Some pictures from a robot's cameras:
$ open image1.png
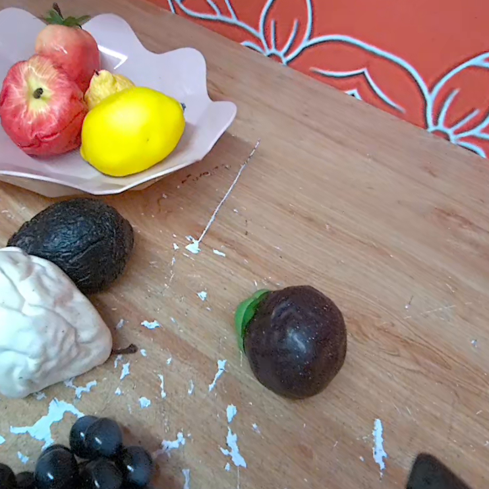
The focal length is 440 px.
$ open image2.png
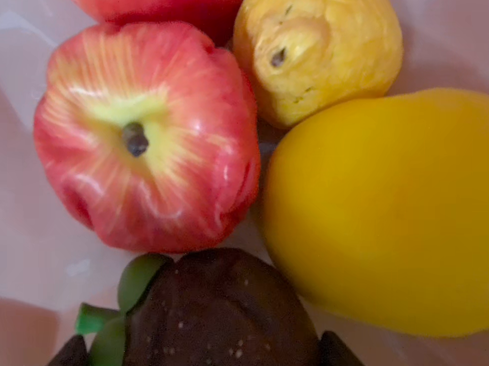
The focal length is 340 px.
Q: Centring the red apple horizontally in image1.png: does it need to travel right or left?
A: Right
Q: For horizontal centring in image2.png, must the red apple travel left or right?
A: Right
